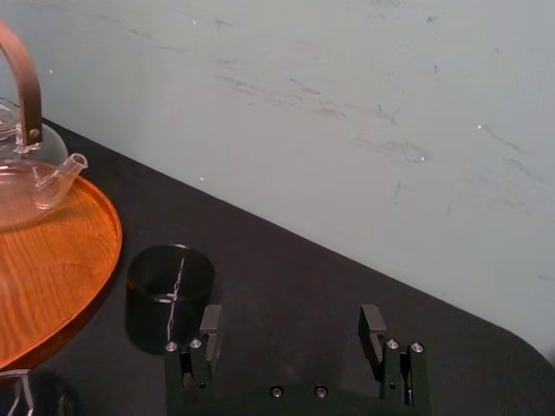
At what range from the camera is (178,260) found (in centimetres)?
29.4

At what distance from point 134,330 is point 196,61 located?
323 mm

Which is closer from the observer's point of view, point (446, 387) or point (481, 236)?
point (446, 387)

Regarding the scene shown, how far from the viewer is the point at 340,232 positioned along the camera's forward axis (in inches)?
17.70

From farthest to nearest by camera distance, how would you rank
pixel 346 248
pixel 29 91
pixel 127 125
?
pixel 127 125 > pixel 346 248 > pixel 29 91

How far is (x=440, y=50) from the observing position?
0.33m

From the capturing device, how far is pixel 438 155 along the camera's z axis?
370 mm

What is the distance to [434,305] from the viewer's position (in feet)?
1.37

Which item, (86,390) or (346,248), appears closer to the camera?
(86,390)

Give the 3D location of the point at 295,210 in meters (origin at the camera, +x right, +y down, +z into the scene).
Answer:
(0.021, -0.004, 0.459)

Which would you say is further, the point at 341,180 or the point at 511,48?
the point at 341,180

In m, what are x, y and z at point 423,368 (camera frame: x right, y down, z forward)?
(0.061, 0.066, 0.143)

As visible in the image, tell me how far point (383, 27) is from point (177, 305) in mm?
322

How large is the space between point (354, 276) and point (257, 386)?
0.667 feet

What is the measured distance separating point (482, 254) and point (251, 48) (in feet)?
1.19

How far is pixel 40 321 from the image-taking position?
256 mm

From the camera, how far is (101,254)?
0.33 metres

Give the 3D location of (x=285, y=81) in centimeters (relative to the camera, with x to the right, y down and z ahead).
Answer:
(0.7, -15.2, 39.4)

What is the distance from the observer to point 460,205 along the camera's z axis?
1.260 ft

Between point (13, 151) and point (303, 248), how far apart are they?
1.049 feet

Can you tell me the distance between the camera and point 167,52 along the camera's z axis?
430 mm

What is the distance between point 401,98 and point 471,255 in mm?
203

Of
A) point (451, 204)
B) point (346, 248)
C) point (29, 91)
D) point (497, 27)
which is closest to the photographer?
point (29, 91)
